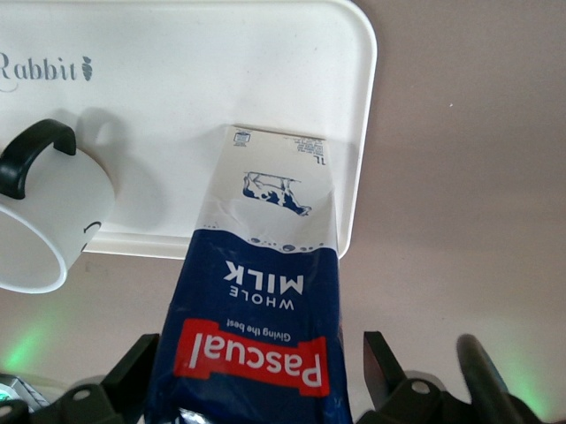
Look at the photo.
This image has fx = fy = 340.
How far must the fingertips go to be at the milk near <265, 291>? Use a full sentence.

The distance from the fingertips to the milk near <265, 291> is 31 mm.

